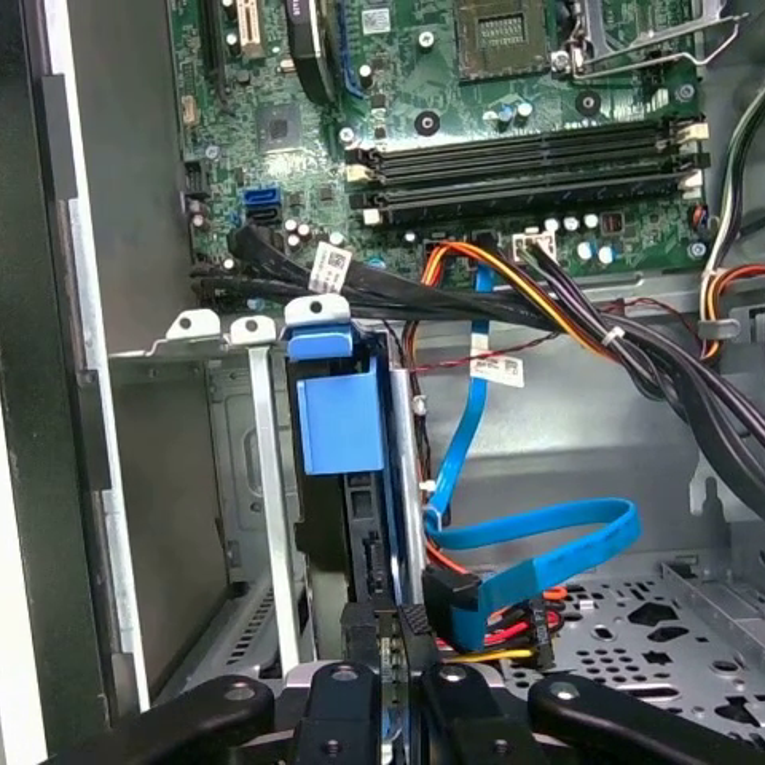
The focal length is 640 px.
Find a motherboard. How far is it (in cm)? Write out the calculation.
Position in the image: (380, 128)
Edge pixels: (182, 138), (705, 138)
Size in the image = 705 - 182 = 523 px
Physical size ≈ 24.2 cm
Distance = focal length · physical size / size in the image = 640 · 24.2 / 523 = 29.6 cm
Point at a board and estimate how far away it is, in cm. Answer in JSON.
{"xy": [257, 136], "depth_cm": 30.9}
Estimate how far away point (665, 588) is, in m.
0.298
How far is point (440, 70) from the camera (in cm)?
30.0
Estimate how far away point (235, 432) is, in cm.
33.0
